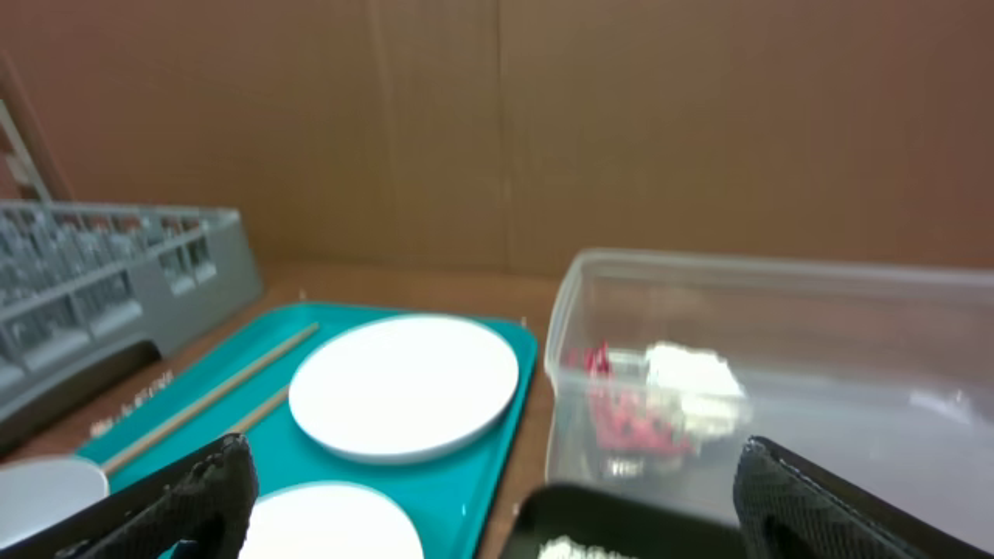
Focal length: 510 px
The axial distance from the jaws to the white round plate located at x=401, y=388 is 0.274 m.
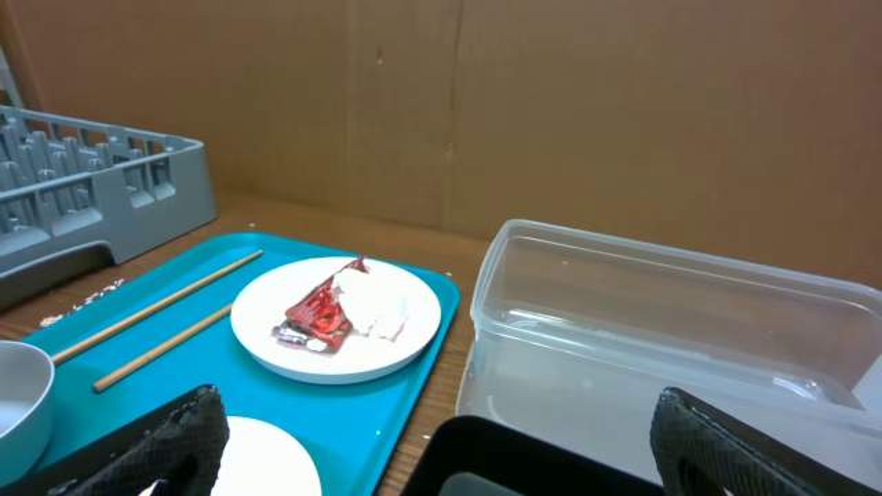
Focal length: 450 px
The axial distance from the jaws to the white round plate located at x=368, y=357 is 0.227 m.
